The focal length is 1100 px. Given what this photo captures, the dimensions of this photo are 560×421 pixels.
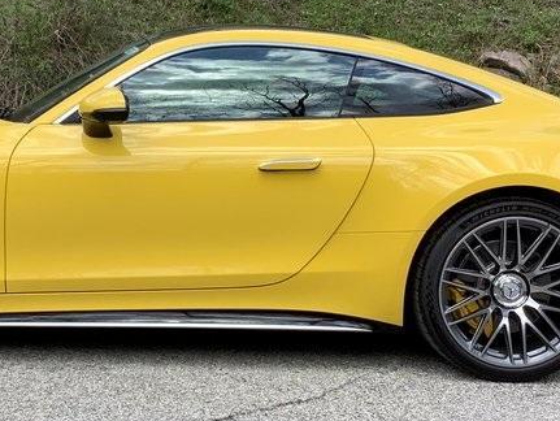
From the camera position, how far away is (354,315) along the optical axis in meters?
4.55

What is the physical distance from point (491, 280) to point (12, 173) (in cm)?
199

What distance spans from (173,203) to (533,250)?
4.85ft

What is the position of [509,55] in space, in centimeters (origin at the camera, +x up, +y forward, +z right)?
(158, 1148, 232)

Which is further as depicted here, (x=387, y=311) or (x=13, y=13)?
(x=13, y=13)

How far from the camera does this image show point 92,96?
438 cm

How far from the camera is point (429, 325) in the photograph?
4.56 metres

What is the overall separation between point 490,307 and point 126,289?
148cm

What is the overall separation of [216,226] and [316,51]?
2.99 ft

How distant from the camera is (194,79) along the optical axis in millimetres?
4627

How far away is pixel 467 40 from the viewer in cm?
1206

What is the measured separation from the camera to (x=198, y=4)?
12.4 m

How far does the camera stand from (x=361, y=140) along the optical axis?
180 inches

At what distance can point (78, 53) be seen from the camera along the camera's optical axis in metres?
10.8

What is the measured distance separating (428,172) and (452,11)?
831 cm

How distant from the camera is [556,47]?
11756 millimetres

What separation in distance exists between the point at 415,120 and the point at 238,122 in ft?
2.44

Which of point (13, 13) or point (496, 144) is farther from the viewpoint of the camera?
point (13, 13)

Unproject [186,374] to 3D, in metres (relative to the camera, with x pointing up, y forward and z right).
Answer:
(-0.67, 4.45, -0.38)

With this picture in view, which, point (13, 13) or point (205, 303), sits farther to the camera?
point (13, 13)

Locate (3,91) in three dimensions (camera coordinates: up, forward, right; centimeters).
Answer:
(116, 1050, -270)
